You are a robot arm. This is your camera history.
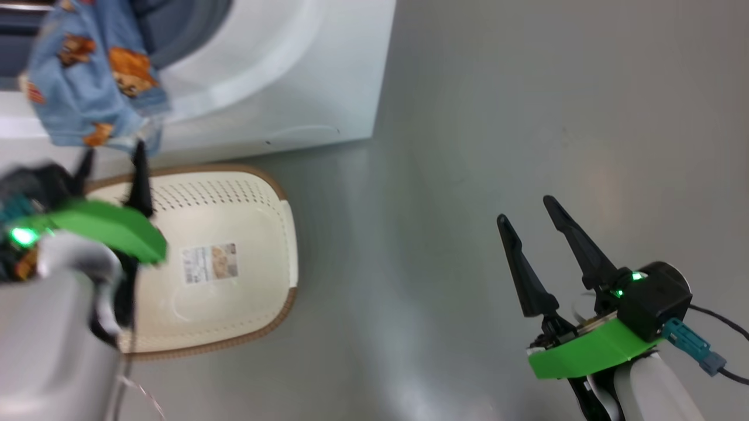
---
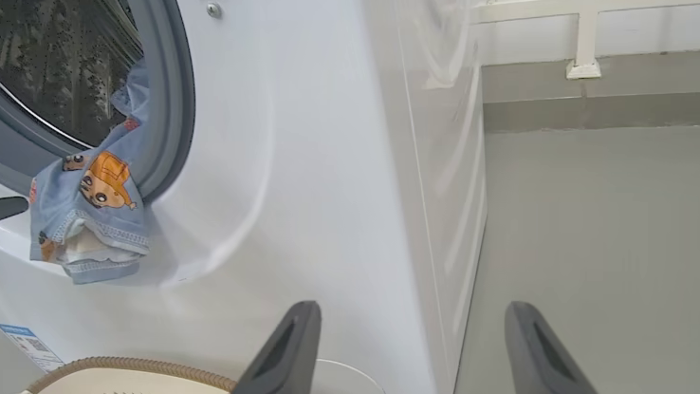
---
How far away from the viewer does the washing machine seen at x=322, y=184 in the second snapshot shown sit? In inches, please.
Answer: Approx. 12.1 inches
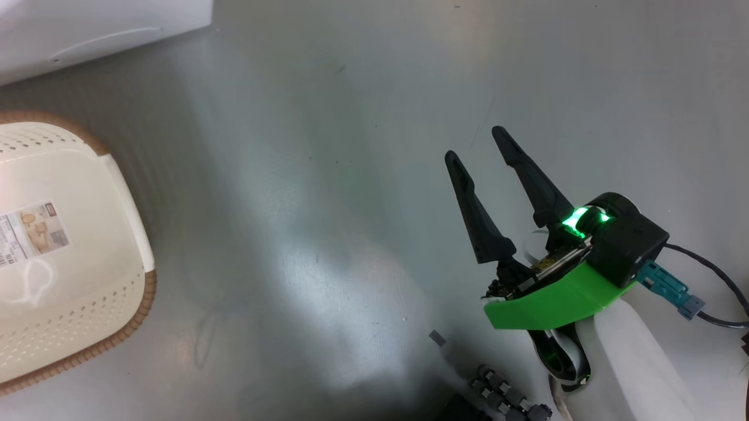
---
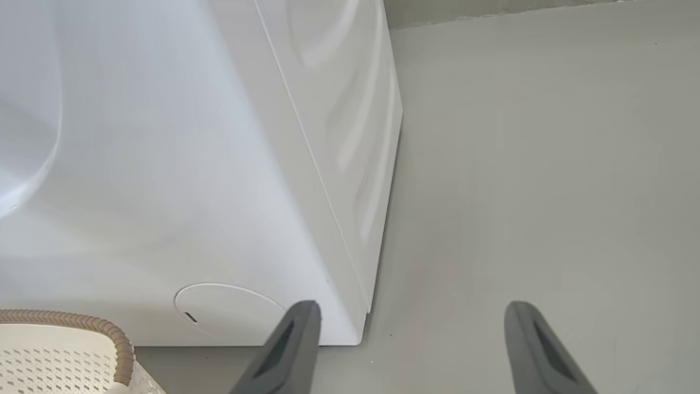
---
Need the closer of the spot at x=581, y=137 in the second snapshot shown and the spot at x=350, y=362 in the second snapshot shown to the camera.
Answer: The spot at x=350, y=362 in the second snapshot shown
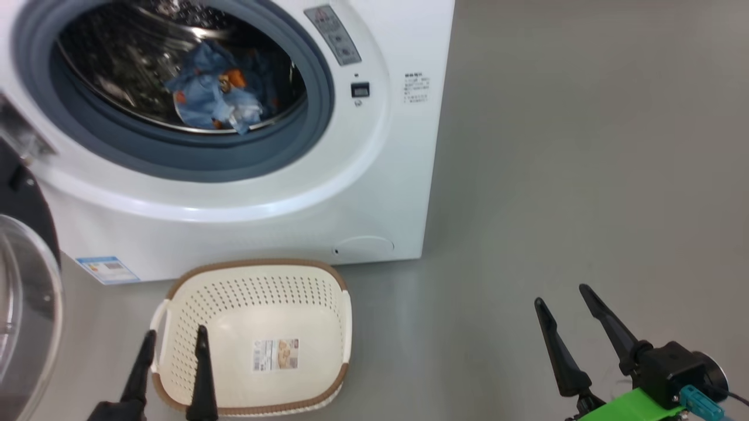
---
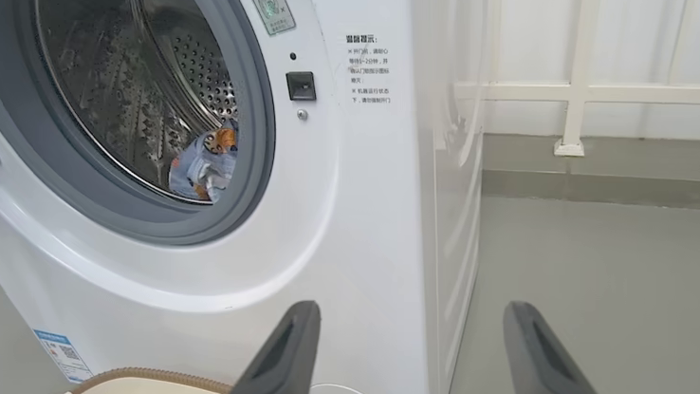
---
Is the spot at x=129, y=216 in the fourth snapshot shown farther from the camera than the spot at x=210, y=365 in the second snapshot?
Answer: No
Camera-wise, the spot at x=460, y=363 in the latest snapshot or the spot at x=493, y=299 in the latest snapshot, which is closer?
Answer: The spot at x=460, y=363 in the latest snapshot
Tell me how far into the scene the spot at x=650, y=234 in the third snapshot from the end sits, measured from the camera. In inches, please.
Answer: Approx. 18.0 inches
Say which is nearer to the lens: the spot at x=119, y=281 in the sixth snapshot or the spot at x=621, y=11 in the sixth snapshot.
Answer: The spot at x=119, y=281 in the sixth snapshot
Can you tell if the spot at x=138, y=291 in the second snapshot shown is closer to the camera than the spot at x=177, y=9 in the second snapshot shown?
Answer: No
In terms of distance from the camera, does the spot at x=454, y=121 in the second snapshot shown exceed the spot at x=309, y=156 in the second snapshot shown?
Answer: Yes
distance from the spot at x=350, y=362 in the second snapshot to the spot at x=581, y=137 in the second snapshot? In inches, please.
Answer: Approx. 30.4 inches
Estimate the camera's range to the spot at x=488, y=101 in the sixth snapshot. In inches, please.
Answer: Approx. 43.6 inches
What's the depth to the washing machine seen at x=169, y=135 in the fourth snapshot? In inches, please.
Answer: Approx. 11.0 inches
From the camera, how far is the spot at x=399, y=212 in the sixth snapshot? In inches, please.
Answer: Approx. 14.4 inches
